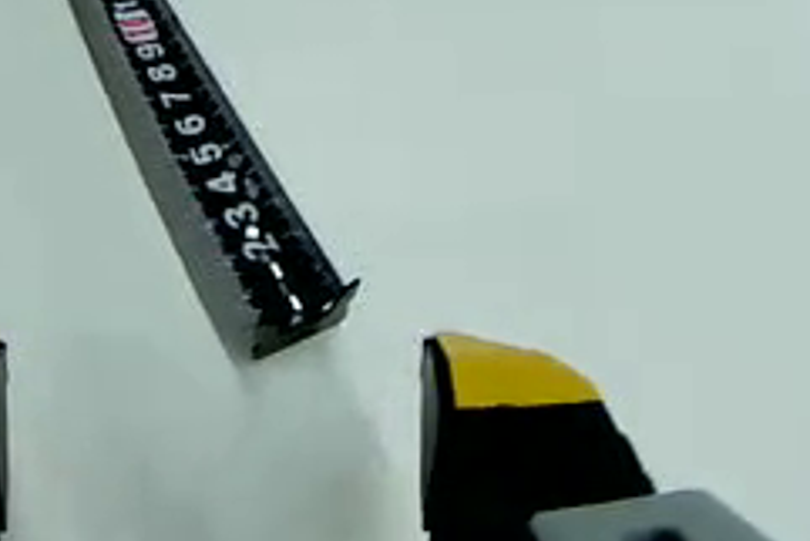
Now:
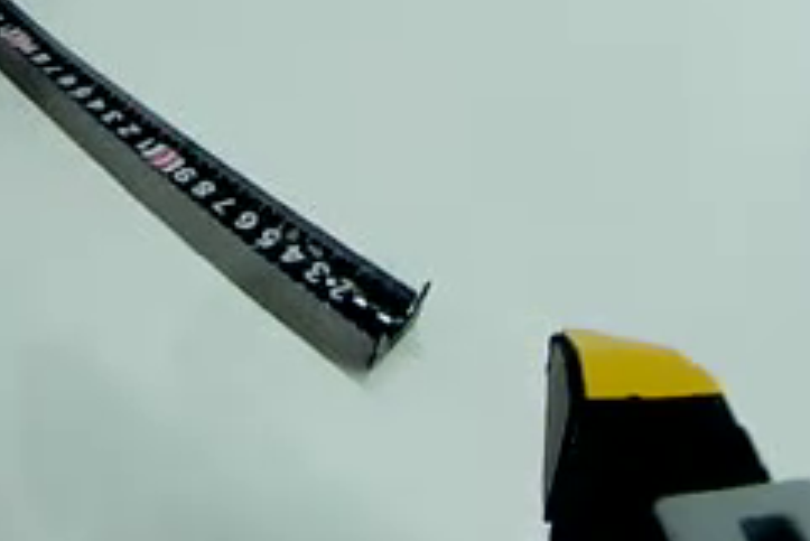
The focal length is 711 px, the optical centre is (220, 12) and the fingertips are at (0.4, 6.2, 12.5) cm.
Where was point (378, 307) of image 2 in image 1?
[293, 286]
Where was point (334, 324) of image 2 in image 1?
[229, 289]
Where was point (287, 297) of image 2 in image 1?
[193, 235]
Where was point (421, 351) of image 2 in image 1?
[323, 359]
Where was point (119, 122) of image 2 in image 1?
out of view
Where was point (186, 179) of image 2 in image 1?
[148, 57]
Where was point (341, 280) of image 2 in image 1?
[264, 235]
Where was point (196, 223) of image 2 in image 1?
[134, 110]
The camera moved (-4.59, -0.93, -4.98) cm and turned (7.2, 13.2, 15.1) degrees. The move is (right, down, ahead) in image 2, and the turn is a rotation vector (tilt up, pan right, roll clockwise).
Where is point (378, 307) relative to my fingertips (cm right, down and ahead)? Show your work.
In image 1: (293, 286)
Lens distortion: noticeable, but triangulation still works here
Without the rotation = (293, 286) rotated by (-7.2, -13.2, -15.1) degrees = (214, 382)
Disparity in x = 214 − 378 = -164 px
Pixels from centre = 214 − 220 = -6 px
Depth = (focal length × move right − pixels from centre × move ahead) / disparity = (711 × (-4.59) − (-6) × (-4.98)) / (-164) = (-3263.49 − 29.88) / (-164) = -3293.37 / (-164) = 20.1 cm
Right of the camera ≈ 4.8 cm
Down from the camera ≈ 9.0 cm
From the fingertips = (right, down, depth) − fingertips = (4.8, 9.0, 20.1) − (0.4, 6.2, 12.5) = (4.4, 2.8, 7.6) cm
Is that point where the fingertips would close? no
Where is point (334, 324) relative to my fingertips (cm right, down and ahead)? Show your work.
In image 1: (229, 289)
Lens distortion: noticeable, but triangulation still works here
Without the rotation = (229, 289) rotated by (-7.2, -13.2, -15.1) degrees = (151, 411)
Disparity in x = 151 − 334 = -183 px
Pixels from centre = 151 − 220 = -69 px
Depth = (focal length × move right − pixels from centre × move ahead) / disparity = (711 × (-4.59) − (-69) × (-4.98)) / (-183) = (-3263.49 − 343.62) / (-183) = -3607.11 / (-183) = 19.7 cm
Right of the camera ≈ 3.4 cm
Down from the camera ≈ 9.3 cm
From the fingertips = (right, down, depth) − fingertips = (3.4, 9.3, 19.7) − (0.4, 6.2, 12.5) = (3.0, 3.1, 7.2) cm
Is that point where the fingertips would close? no
